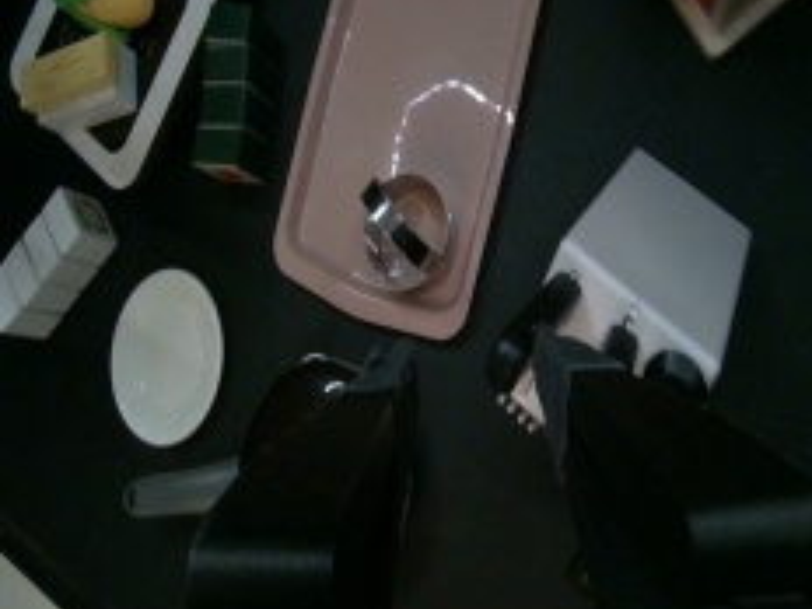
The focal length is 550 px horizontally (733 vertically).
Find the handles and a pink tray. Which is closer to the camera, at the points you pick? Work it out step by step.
Handles: at (512, 351), depth: about 17.2 cm
Pink tray: at (407, 78), depth: about 38.5 cm
Comparison: 17.2 < 38.5
Answer: handles
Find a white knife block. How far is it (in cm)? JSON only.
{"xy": [656, 267], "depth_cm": 22.5}
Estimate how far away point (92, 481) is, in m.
0.434
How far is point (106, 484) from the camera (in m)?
0.431
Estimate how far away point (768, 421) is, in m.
0.315
